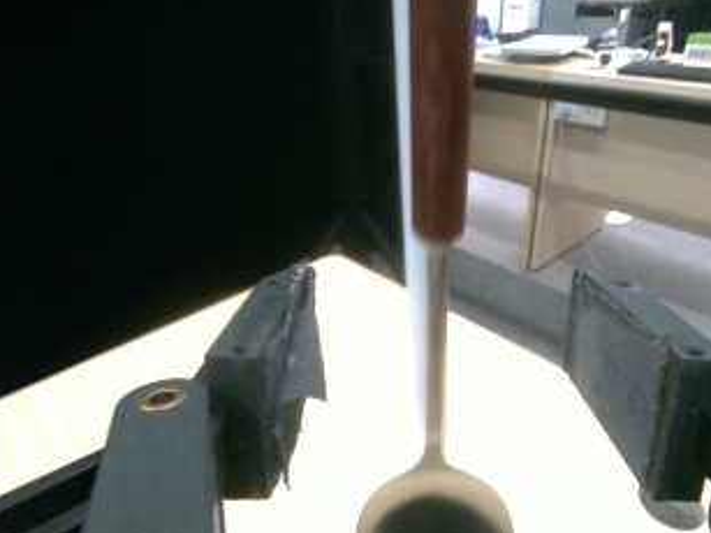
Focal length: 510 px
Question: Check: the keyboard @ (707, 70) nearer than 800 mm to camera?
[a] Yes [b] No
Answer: [b] No

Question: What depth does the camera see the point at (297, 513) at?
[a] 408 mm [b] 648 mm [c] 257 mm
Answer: [a] 408 mm

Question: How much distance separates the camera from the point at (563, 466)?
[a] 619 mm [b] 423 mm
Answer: [b] 423 mm

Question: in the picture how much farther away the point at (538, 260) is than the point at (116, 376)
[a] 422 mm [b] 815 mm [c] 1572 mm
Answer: [c] 1572 mm

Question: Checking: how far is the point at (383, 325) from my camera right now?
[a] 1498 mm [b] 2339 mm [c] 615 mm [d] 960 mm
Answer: [c] 615 mm

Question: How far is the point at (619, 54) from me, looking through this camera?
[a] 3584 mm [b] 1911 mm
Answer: [b] 1911 mm

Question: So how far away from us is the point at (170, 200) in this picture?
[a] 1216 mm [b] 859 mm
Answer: [a] 1216 mm

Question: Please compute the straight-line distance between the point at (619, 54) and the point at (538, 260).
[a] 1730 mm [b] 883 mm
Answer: [b] 883 mm

